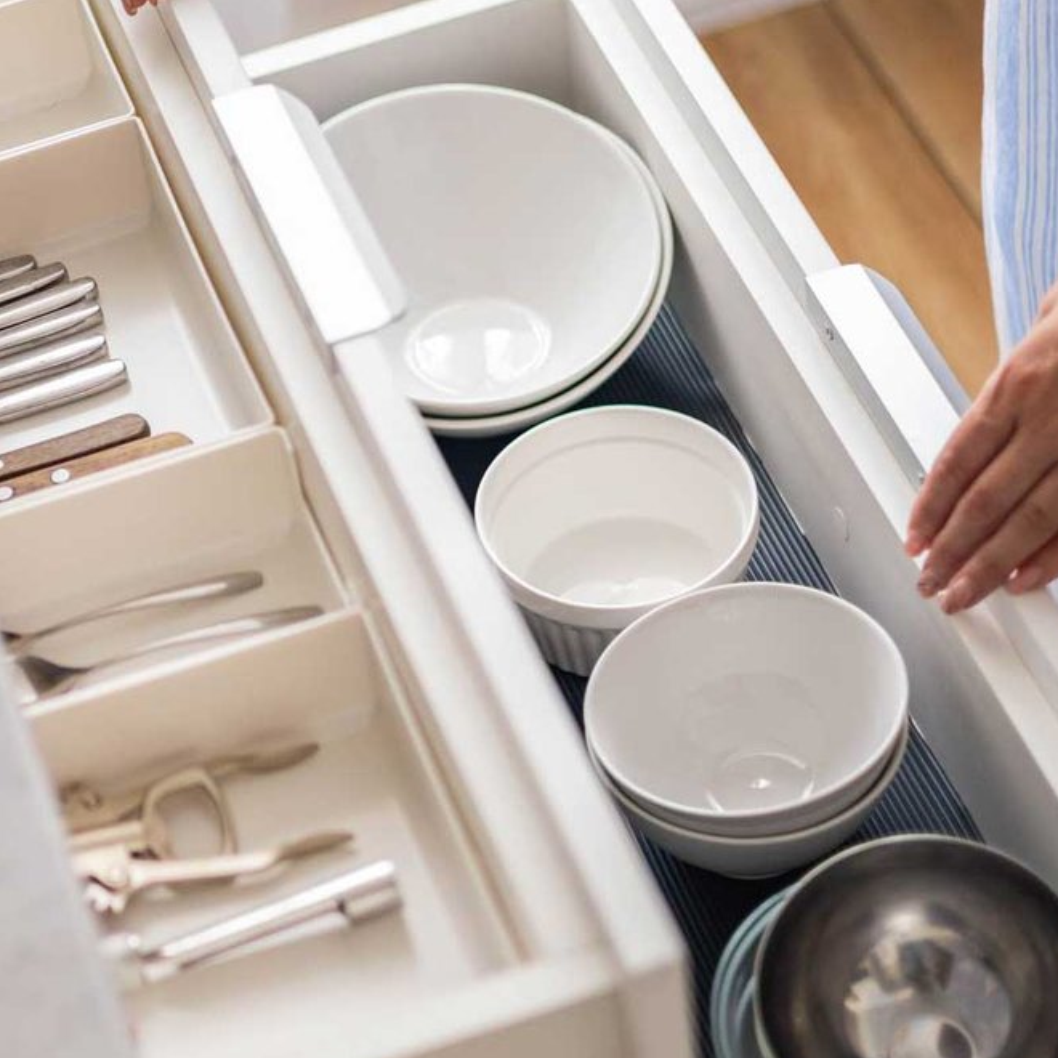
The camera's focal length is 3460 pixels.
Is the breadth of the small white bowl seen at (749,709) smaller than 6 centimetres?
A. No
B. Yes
A
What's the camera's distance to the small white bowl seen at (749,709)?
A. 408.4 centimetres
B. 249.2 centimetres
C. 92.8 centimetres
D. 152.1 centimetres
D
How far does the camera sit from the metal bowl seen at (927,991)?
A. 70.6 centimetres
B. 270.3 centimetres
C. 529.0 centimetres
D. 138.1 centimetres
D
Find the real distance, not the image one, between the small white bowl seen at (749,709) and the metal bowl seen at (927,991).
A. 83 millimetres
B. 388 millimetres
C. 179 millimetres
C
